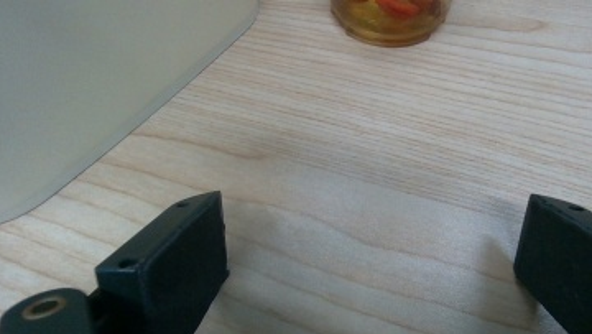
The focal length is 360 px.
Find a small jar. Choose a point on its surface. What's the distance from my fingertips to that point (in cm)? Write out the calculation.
Where the fingertips would meet: at (363, 218), depth ≈ 11.2 cm
Small jar: at (385, 22), depth ≈ 13.4 cm
Ahead = object depth − fingertip depth = 13.4 − 11.2 = 2.2 cm
Right of the fingertips ≈ 1.0 cm
Down from the fingertips ≈ -7.2 cm
Straight-line distance = √(ahead² + right² + down²) = √(2.2² + 1.0² + (-7.2)²) = 7.6 cm
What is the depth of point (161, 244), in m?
0.06
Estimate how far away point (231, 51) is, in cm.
14.2
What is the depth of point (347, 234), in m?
0.11
